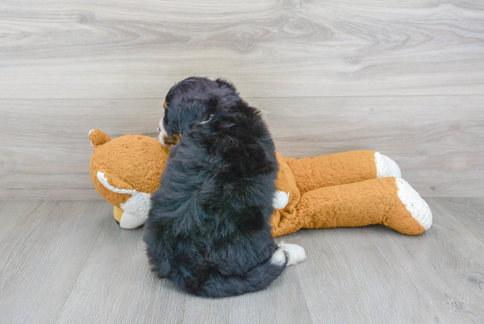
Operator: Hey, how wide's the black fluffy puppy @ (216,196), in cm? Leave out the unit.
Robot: 15.8
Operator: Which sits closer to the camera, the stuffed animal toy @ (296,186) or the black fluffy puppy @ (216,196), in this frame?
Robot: black fluffy puppy
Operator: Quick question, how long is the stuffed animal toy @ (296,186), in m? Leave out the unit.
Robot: 0.540
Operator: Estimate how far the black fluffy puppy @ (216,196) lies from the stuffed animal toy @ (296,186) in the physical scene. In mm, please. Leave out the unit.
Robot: 240
